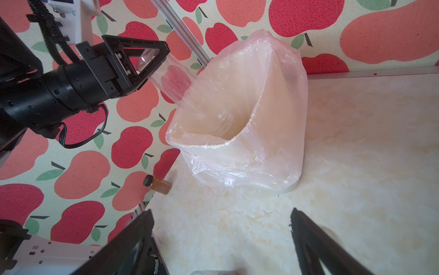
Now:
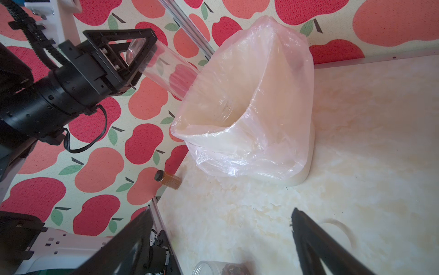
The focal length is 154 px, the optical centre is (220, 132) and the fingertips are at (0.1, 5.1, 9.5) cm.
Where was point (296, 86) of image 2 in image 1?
[291, 100]
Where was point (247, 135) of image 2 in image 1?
[246, 148]
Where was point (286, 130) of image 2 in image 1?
[282, 144]
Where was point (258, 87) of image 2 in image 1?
[257, 103]
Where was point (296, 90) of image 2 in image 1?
[291, 104]
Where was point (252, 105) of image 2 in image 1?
[253, 120]
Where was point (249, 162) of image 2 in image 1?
[247, 175]
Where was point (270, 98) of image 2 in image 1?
[268, 114]
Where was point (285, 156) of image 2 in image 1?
[281, 169]
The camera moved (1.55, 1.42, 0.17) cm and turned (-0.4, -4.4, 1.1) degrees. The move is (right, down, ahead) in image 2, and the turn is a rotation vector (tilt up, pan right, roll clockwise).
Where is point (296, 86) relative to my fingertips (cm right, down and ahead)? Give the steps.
Same point in image 1: (291, 100)
Lens distortion: small
Without the rotation = (291, 100) rotated by (0.4, 4.4, -1.1) degrees = (305, 96)
Parallax in y = 96 − 86 = 10 px
Pixels from centre = 96 − 132 = -36 px
Depth = (focal length × move down − pixels from centre × move ahead) ÷ parallax = (154 × 1.42 − (-36) × 0.17) ÷ 10 = (218.68 − (-6.12)) ÷ 10 = 224.8 ÷ 10 = 22.5 cm
Right of the camera ≈ 11.1 cm
Down from the camera ≈ -6.4 cm
From the fingertips = (right, down, depth) − fingertips = (11.1, -6.4, 22.5) − (0.1, 5.1, 9.5) = (11.0, -11.5, 13.0) cm
Would the fingertips close on that exact spot? no
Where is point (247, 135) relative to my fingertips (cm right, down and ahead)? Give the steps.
Same point in image 1: (246, 148)
Lens distortion: small, but non-square pixels can throw off triangulation
Depth ≈ 19.8 cm
Right of the camera = (x − centre x) × depth ÷ focal length = (247 − 220) × 19.8 ÷ 154 = 3.5 cm
Down from the camera = (y − centre y) × depth ÷ focal length = (135 − 132) × 19.8 ÷ 154 = 0.4 cm
From the fingertips = (right, down, depth) − fingertips = (3.5, 0.4, 19.8) − (0.1, 5.1, 9.5) = (3.4, -4.7, 10.3) cm
Would the fingertips close on that exact spot? no
